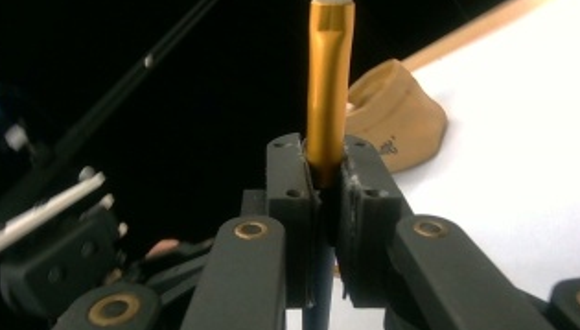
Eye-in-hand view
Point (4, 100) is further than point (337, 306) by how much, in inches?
25.7 inches.
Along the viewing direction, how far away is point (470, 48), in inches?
17.4 inches.
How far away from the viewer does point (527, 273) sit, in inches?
8.0 inches.
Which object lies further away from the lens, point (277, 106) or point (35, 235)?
Point (277, 106).
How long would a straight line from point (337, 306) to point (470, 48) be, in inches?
12.4 inches.
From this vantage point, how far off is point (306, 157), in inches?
4.1 inches.
